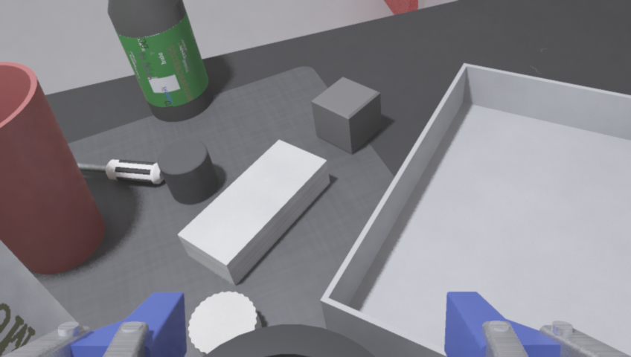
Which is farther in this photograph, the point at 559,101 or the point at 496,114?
the point at 496,114

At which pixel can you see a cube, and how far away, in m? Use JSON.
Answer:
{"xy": [347, 114], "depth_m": 0.331}

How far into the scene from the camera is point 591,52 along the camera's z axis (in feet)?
1.313

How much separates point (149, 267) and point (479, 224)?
19.6 cm

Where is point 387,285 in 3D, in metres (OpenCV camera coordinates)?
(0.039, 0.057, 0.275)

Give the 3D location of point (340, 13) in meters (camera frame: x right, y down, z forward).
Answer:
(0.116, -0.772, 2.383)

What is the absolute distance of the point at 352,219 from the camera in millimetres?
313

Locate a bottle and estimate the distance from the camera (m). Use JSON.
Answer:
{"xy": [163, 56], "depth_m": 0.361}

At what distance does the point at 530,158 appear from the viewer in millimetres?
326

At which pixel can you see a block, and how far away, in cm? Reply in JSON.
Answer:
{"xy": [255, 210], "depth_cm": 30.0}

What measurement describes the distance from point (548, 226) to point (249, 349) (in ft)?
0.598

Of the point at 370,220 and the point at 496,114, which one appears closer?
the point at 370,220

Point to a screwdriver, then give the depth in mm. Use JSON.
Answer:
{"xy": [128, 171], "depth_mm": 348}

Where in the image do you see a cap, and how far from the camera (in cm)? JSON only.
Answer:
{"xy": [222, 320], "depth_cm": 25.8}

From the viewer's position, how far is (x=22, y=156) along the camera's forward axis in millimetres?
250

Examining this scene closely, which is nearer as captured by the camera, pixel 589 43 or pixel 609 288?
pixel 609 288

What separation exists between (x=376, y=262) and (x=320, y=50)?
0.752 feet

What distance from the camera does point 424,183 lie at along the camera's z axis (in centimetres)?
32.2

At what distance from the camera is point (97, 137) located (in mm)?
400

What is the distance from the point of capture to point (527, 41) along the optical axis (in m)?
0.421

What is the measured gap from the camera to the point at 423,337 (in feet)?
0.829

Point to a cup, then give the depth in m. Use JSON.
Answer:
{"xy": [41, 181], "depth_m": 0.265}

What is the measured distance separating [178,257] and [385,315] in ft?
0.423
